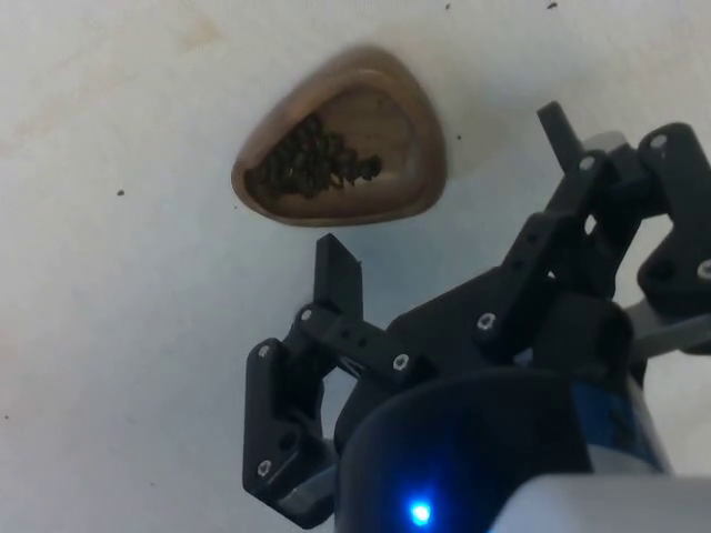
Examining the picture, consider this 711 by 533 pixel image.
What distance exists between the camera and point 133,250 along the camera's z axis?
13.93 inches

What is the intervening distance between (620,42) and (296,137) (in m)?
0.138

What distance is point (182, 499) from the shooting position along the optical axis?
1.633 ft

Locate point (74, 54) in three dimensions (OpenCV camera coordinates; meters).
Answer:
(-0.120, -0.095, 0.288)

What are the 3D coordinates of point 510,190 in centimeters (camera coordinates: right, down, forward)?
(7.2, -4.2, 31.9)

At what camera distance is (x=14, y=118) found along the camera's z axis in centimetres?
30.9

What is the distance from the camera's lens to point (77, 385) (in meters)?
0.425

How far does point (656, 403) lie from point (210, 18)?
32.5cm

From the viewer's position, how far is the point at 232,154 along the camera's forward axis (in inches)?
12.39

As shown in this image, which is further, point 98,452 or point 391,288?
point 98,452

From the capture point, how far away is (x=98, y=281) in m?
0.369

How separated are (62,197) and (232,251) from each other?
0.086m

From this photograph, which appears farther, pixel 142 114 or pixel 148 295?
pixel 148 295

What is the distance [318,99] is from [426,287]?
12.8cm

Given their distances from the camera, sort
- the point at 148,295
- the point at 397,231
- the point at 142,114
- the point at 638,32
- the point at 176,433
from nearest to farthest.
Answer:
the point at 638,32 → the point at 142,114 → the point at 397,231 → the point at 148,295 → the point at 176,433

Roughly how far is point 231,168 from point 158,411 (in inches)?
7.61

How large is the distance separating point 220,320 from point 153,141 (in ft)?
0.370

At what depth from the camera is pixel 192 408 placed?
0.433 m

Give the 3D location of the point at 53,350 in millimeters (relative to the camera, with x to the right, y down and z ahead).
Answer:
(-181, 43, 406)

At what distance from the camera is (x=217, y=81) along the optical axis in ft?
0.959

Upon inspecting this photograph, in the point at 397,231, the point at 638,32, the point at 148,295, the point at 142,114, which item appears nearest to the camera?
the point at 638,32

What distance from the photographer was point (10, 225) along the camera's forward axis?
13.72 inches

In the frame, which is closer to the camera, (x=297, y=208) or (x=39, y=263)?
(x=297, y=208)
